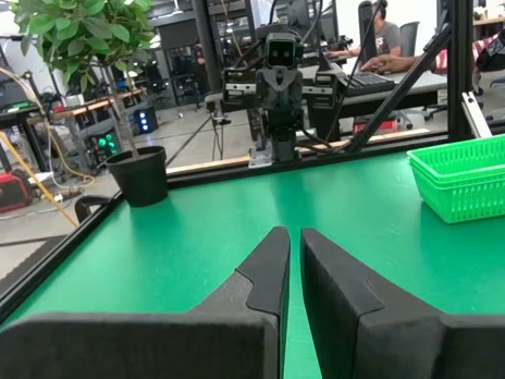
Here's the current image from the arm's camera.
Question: How far forward until the jaws are level with the bright green basket seen at (491, 176), in inches?
Answer: Around 11.8 in

Question: Lateral shift needed to align the end effector with the bright green basket seen at (491, 176), in inches?
Answer: Right: 10.4 in

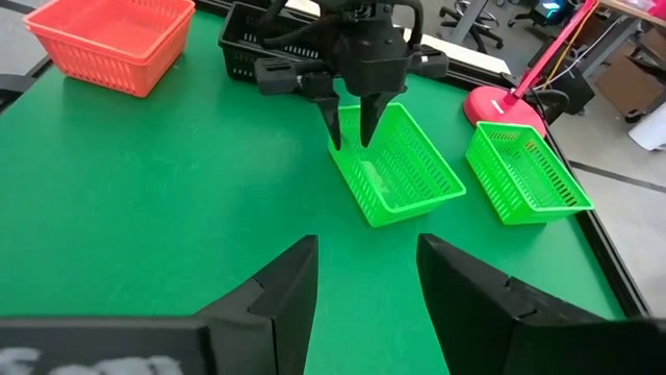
Question: How far forward until the jaws are level with the red-orange basket seen at (100, 47), in inches?
Answer: Around 10.2 in

Question: Lateral shift needed to align the end effector with the black basket seen at (241, 48), in inches?
Answer: Left: 4.8 in

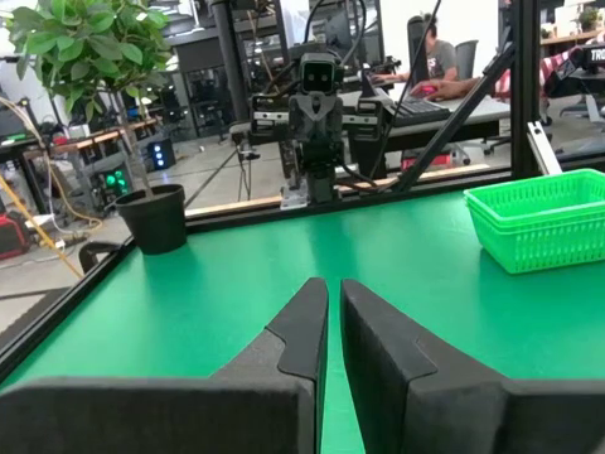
Question: How far forward until the jaws are level with the bright green basket seen at (561, 220), in inches?
Answer: Around 11.8 in

Question: Lateral shift needed to align the end effector with the bright green basket seen at (561, 220), in inches?
Answer: Right: 10.4 in

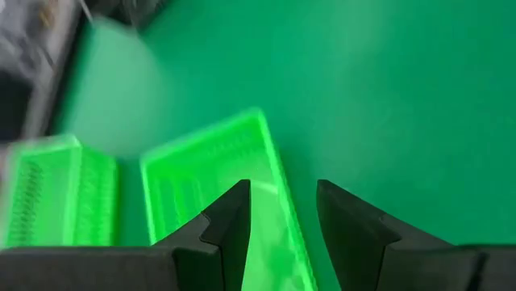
Question: How far forward until the jaws are level with the green basket seen at (61, 187), in inches?
Answer: Around 7.2 in

Question: Lateral shift needed to align the end effector with the green basket seen at (61, 187), in inches?
Answer: Left: 10.0 in

